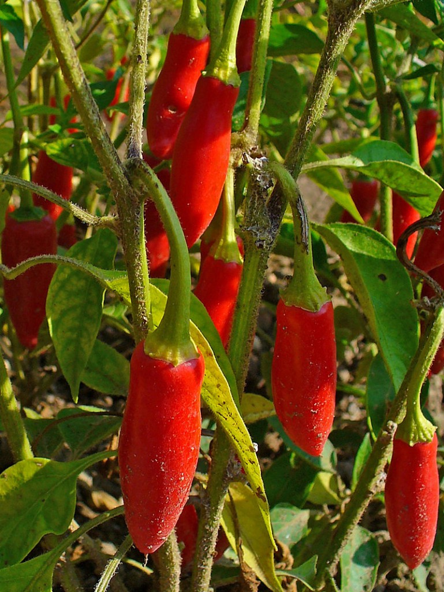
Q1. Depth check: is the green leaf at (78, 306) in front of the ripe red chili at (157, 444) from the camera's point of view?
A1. No

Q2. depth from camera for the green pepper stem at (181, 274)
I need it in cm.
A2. It's roughly 34.6 cm from the lens.

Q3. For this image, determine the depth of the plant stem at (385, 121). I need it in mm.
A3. It's 585 mm away.

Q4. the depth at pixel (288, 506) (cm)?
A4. Looks like 56.9 cm.

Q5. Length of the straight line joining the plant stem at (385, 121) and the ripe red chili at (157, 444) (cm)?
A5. They're about 29.0 cm apart.

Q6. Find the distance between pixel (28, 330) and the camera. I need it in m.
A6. Roughly 0.552 m from the viewpoint.

